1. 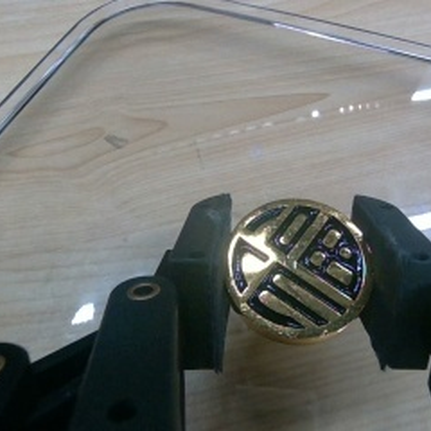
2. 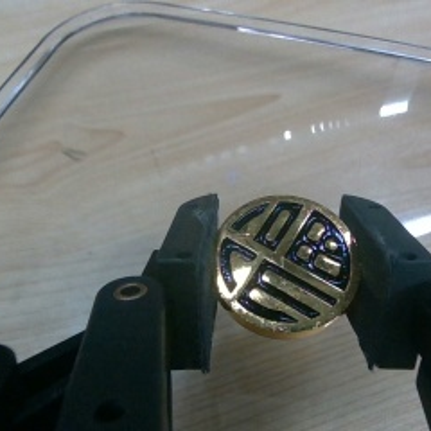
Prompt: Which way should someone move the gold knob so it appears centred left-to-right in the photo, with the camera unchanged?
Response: left

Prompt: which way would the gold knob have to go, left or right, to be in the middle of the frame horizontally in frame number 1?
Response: left

